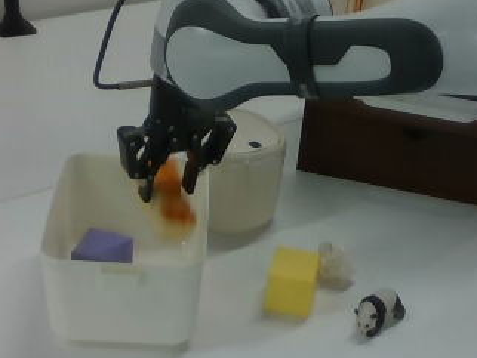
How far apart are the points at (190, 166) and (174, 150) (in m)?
0.054
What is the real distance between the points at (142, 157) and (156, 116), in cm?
7.4
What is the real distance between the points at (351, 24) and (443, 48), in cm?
7.4
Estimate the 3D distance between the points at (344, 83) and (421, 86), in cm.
6.1
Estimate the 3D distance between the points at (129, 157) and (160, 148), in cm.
3.7
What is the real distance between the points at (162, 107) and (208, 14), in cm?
21.2
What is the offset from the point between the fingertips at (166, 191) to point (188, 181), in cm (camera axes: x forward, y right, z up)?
0.2, 2.6, 1.2
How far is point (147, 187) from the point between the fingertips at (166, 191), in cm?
3.9
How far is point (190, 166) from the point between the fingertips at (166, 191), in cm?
4.2
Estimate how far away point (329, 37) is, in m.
0.711
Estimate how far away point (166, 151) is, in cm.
100.6
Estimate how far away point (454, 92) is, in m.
0.717
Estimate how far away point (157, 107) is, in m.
0.965
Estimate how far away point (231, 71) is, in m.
0.761
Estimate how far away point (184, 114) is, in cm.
95.6
